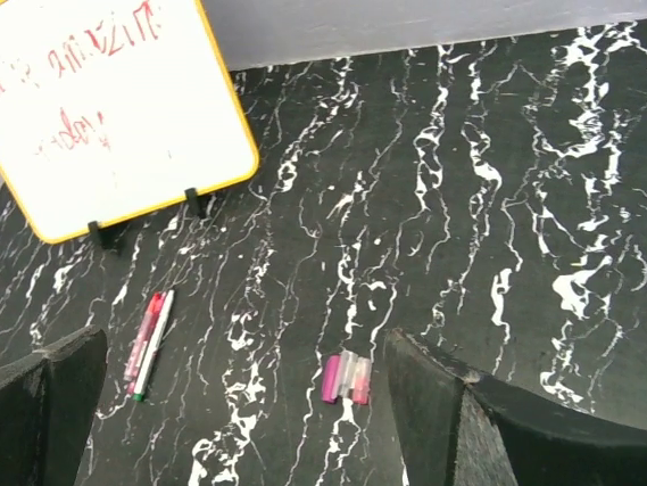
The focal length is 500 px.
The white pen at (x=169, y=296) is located 17.1 in from the end effector's fingertips.
